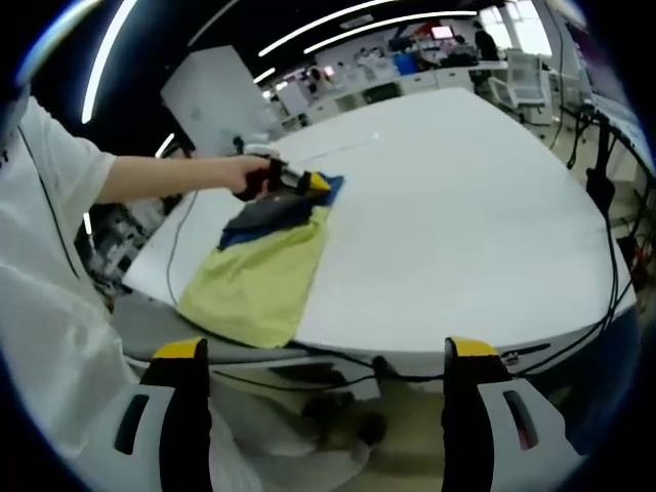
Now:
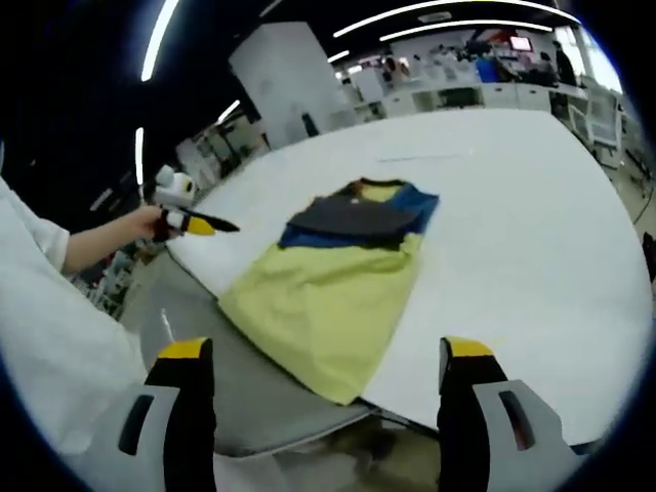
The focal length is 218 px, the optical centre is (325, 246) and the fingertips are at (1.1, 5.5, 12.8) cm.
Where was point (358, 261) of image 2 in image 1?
[278, 240]
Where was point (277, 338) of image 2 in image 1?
[224, 317]
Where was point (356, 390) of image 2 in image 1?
[289, 334]
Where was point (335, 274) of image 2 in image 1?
[262, 254]
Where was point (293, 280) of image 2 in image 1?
[231, 269]
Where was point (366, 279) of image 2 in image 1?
[286, 251]
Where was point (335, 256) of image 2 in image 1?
[261, 242]
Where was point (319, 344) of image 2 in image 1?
[256, 310]
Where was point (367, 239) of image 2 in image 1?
[284, 222]
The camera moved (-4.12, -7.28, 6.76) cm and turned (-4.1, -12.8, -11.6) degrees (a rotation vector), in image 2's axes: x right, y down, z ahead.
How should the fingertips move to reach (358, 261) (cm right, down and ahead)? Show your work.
In image 1: (278, 240)
Lens distortion: small
With the camera's turn undone = (278, 240) rotated by (4.1, 12.8, 11.6) degrees = (331, 220)
Shift in y = 220 − 261 = -41 px
Pixels from centre = 220 − 246 = -26 px
Depth = (focal length × move down − pixels from centre × move ahead) ÷ shift = (218 × (-7.28) − (-26) × 6.76) ÷ (-41) = (-1587.04 − (-175.76)) ÷ (-41) = -1411.28 ÷ (-41) = 34.4 cm
Right of the camera = (x − centre x) × depth ÷ focal length = (358 − 325) × 34.4 ÷ 218 = 5.2 cm
Down from the camera = (y − centre y) × depth ÷ focal length = (261 − 246) × 34.4 ÷ 218 = 2.4 cm
From the fingertips = (right, down, depth) − fingertips = (5.2, 2.4, 34.4) − (1.1, 5.5, 12.8) = (4.1, -3.1, 21.6) cm
Between the fingers? no
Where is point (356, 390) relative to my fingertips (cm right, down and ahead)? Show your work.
In image 1: (289, 334)
Lens distortion: too large to triangulate
Depth by eye ≈ 20.2 cm
Right of the camera ≈ 3.5 cm
Down from the camera ≈ 15.9 cm
From the fingertips = (right, down, depth) − fingertips = (3.5, 15.9, 20.2) − (1.1, 5.5, 12.8) = (2.4, 10.4, 7.4) cm
Between the fingers? no
